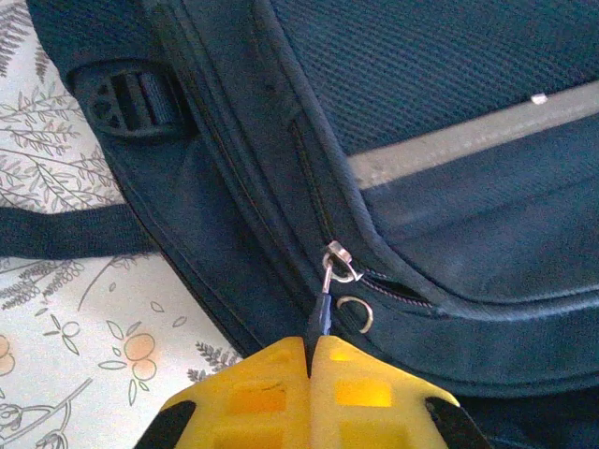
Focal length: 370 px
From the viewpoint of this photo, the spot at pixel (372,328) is 4.9 inches away.
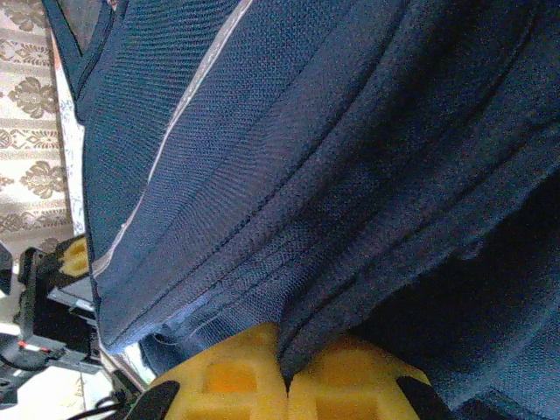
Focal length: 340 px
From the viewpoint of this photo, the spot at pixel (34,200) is 23.7 inches away.
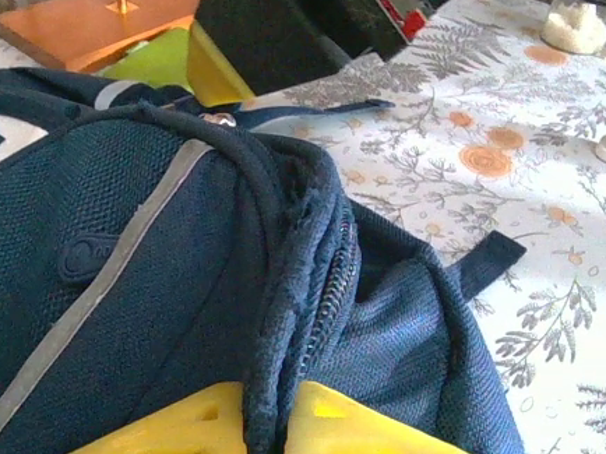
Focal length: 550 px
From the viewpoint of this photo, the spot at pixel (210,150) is 6.1 inches away.
